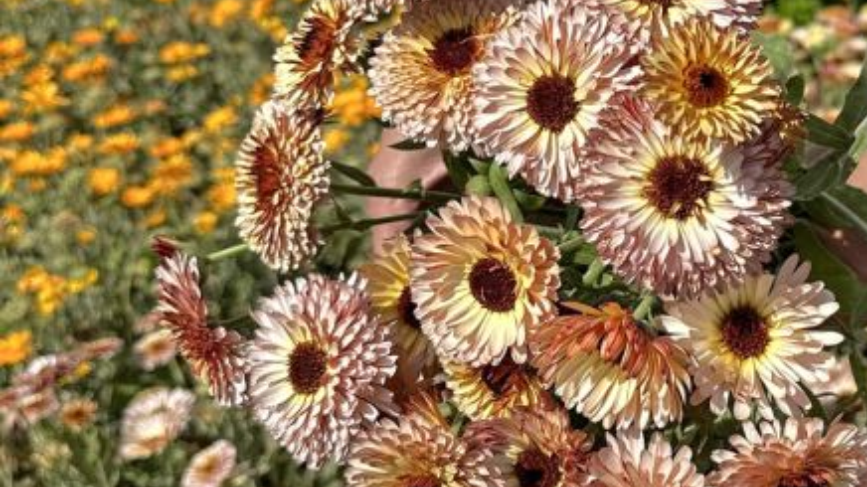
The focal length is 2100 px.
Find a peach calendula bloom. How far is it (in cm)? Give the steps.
Position in the image: (677, 205)
Edges: (585, 160), (772, 251)
Apparent size = sqrt((772 - 585)^2 + (251 - 160)^2) = 208 px
True size ≈ 6.6 cm
Distance = focal length * true size / apparent size = 2100 * 6.6 / 208 = 66.6 cm
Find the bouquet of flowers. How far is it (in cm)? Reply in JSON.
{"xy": [579, 305], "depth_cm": 66.7}
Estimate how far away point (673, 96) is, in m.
0.67
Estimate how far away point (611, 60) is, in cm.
67.5
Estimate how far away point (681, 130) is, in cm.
66.7
